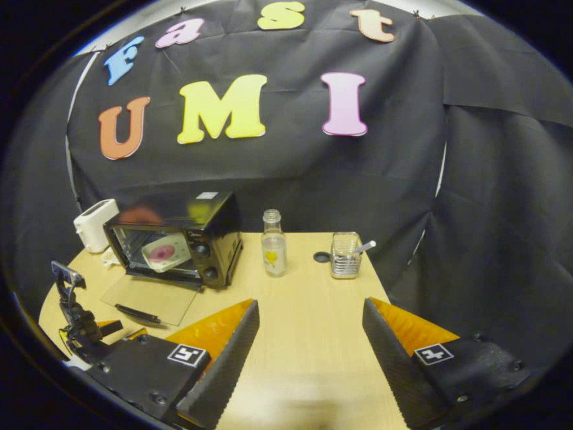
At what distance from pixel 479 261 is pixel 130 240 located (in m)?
1.171

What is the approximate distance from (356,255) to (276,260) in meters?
0.202

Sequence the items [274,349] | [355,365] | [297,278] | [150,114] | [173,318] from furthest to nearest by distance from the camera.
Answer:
[150,114], [297,278], [173,318], [274,349], [355,365]

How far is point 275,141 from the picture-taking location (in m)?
0.744

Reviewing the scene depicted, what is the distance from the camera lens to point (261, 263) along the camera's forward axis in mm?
596

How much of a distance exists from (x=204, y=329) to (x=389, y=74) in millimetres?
991

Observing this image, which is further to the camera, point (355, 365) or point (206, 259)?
point (206, 259)

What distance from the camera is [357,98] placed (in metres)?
0.656

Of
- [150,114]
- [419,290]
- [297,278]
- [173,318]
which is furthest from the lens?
[419,290]

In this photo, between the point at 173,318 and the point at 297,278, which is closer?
the point at 173,318

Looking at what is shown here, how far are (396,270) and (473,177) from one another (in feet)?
2.188

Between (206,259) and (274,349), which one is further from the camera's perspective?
(206,259)

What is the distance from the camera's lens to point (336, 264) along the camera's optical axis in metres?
0.519

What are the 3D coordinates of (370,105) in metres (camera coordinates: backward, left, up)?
(-0.663, -0.310, 0.488)

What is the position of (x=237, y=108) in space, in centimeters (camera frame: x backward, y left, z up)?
(-69.1, 19.6, 46.1)

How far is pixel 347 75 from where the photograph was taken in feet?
2.031

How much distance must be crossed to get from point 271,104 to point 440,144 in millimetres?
720

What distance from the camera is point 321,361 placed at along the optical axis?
0.296 meters

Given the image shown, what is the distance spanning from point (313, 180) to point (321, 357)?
2.207 ft

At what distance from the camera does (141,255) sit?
52.3 cm

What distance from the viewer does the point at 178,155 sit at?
0.739 m

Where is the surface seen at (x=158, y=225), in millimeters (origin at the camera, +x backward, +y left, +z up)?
(-422, 299, -23)

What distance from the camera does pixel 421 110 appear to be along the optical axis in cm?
63.8
